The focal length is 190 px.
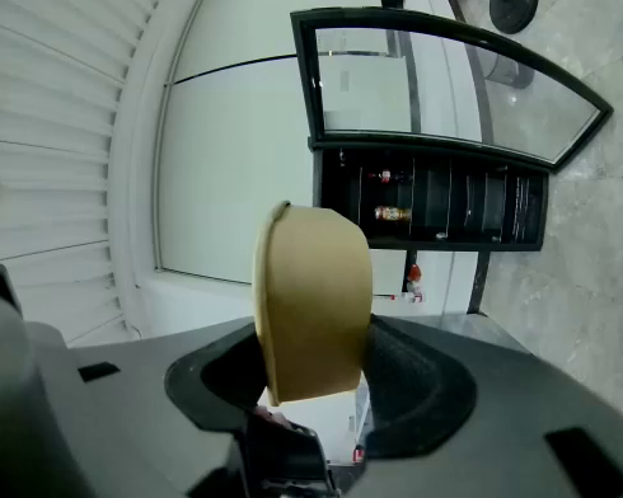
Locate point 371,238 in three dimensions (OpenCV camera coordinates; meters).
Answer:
(0.226, -0.038, 0.699)

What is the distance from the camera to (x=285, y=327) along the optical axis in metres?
0.08

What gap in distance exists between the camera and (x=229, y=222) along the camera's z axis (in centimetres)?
140.1

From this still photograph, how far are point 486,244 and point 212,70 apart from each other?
7.345 ft

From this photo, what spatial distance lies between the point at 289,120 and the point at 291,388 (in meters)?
1.45

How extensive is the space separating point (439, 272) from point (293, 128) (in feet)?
4.44

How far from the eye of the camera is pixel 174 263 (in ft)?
5.22

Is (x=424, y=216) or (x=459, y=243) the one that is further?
(x=424, y=216)

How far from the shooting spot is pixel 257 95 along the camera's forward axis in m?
1.15

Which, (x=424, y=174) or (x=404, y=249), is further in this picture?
(x=424, y=174)

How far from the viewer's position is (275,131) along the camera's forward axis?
1191mm

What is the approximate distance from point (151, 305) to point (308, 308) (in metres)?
2.09

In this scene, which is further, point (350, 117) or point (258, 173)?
point (258, 173)

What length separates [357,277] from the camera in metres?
0.09

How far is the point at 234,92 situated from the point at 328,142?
125.3 centimetres

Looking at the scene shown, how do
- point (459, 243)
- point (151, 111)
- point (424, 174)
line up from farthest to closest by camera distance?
point (151, 111) → point (424, 174) → point (459, 243)

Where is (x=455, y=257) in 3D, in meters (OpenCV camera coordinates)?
(0.867, 0.073, 1.001)

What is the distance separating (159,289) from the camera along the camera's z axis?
1.41 meters

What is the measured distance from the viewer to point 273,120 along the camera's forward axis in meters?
1.17

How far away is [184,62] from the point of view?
114.7cm

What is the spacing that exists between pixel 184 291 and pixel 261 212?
2.813ft

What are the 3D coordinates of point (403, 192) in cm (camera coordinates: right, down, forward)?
(47.1, -28.0, 89.0)

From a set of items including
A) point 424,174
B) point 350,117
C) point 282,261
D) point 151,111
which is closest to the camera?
point 282,261
